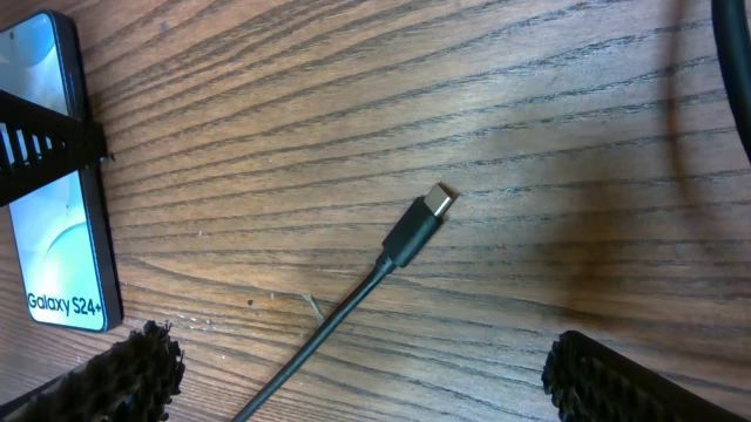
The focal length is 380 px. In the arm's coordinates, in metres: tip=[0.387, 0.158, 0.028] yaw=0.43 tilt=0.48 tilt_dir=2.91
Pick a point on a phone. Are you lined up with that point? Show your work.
Phone: at (59, 216)
Where the gripper would land: (412, 300)
Error right in the image ≈ -0.180 m
Error up in the image ≈ 0.017 m
Image right, in the arm's axes = (cos(yaw), sin(yaw)) = (cos(0.43), sin(0.43)) = (0.909, 0.417)
Image up, in the arm's axes = (-sin(yaw), cos(yaw)) = (-0.417, 0.909)
Move = error right * image right + error up * image up = -0.180 * (0.909, 0.417) + 0.017 * (-0.417, 0.909) = (-0.171, -0.060) m
Goal = tip + move = (0.387, 0.158) + (-0.171, -0.060) = (0.216, 0.098) m
Distance to move = sqrt((-0.171)^2 + (-0.060)^2) = 0.181 m
Lined up (within 0.02 m)? 0.181 >= 0.02, so no
